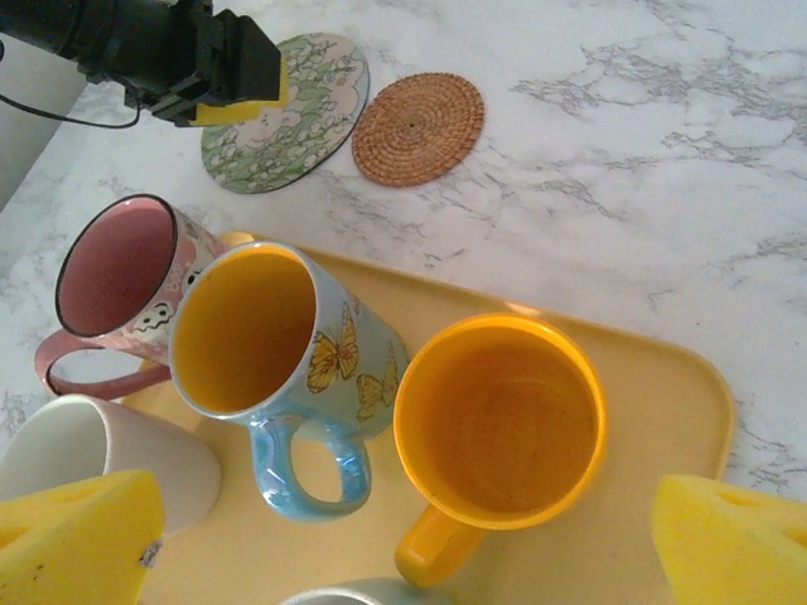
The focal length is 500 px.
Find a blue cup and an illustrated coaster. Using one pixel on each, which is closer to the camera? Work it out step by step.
Blue cup: at (279, 353), depth: about 31.0 cm
Illustrated coaster: at (261, 154), depth: about 44.1 cm
Depths: 31.0 < 44.1
Closer: blue cup
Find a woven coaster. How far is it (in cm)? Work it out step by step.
Pixel: (419, 129)
Edges: (354, 160), (481, 97)
Size in pixels = sqrt((481 - 354)^2 + (160 - 97)^2) = 142 px
True size: about 10.8 cm
Distance from the camera = focal length * true size / size in pixels = 500 * 10.8 / 142 = 38.0 cm
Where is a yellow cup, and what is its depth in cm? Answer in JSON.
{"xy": [499, 422], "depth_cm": 27.2}
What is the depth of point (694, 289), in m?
0.27
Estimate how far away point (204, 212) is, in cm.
44.3
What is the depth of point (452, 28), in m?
0.42
